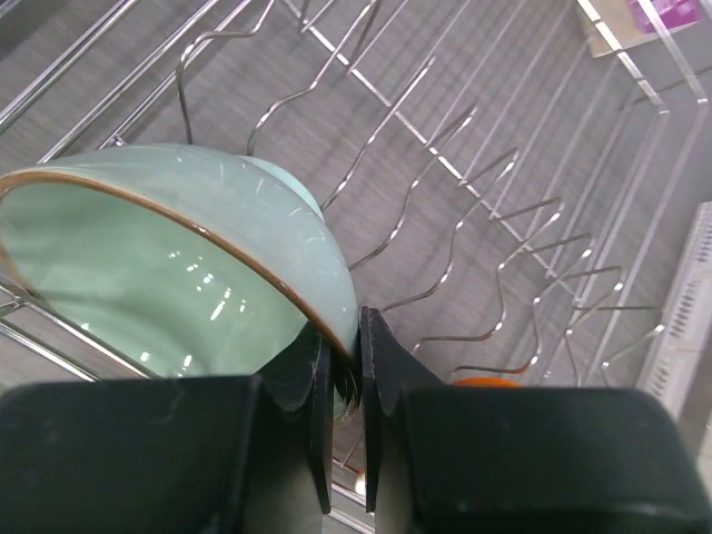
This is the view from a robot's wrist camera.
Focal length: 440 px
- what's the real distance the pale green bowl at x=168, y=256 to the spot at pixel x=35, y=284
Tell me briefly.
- Roughly 43 millimeters in a straight line.
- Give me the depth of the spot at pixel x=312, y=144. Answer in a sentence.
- That's 247 millimeters.
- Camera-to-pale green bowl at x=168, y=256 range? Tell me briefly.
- 166 millimeters or so.
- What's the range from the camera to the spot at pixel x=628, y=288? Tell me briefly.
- Roughly 370 millimeters from the viewpoint.
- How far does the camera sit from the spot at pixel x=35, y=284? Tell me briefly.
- Looks like 144 millimeters.
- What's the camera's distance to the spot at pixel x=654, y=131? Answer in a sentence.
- I'd say 394 millimeters.
